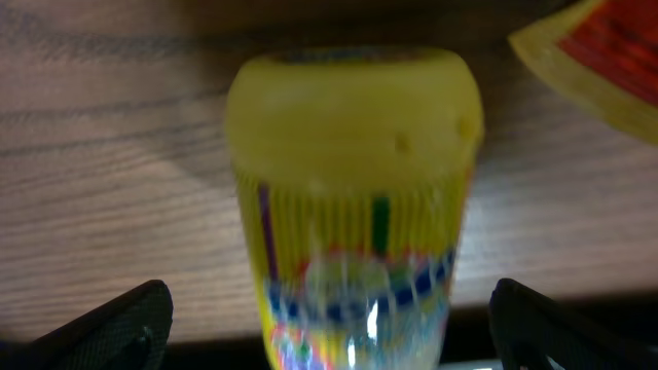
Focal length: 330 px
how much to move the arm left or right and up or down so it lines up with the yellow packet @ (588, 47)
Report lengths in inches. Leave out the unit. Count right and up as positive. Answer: (2.5, 2.7)
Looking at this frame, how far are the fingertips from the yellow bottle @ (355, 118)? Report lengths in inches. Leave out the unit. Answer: 2.4
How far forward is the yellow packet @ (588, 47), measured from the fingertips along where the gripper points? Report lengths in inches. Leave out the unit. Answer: 0.6
